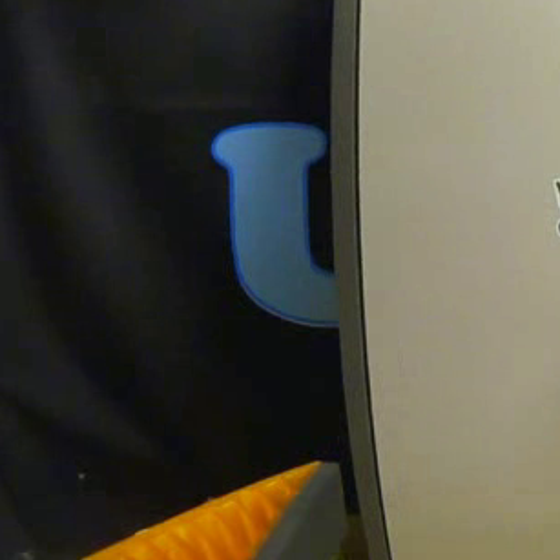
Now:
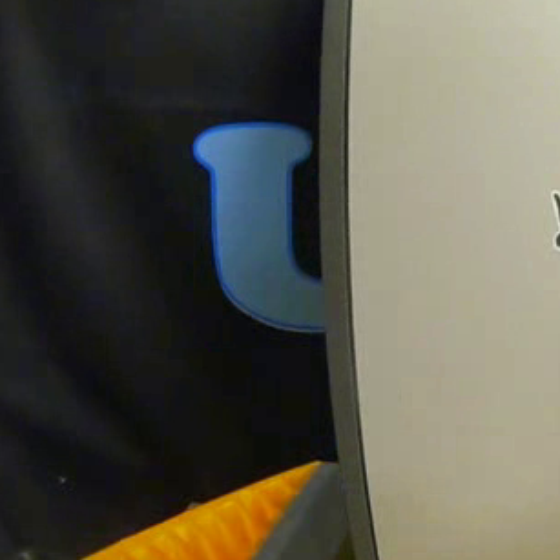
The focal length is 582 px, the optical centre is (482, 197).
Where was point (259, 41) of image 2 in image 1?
[275, 43]
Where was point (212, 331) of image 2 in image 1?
[232, 326]
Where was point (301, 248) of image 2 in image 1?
[317, 245]
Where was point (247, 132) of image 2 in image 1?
[264, 132]
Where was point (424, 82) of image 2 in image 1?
[429, 78]
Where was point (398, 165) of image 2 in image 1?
[406, 157]
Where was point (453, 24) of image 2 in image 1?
[456, 22]
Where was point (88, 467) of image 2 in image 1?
[107, 463]
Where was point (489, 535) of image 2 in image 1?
[498, 520]
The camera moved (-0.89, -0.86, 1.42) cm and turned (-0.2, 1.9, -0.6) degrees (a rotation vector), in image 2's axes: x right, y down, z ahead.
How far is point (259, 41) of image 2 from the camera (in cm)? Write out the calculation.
Same point in image 1: (275, 43)
Lens distortion: too large to triangulate
Depth ≈ 68.8 cm
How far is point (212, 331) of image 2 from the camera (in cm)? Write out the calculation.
Same point in image 1: (232, 326)
Lens distortion: too large to triangulate
Depth ≈ 70.6 cm
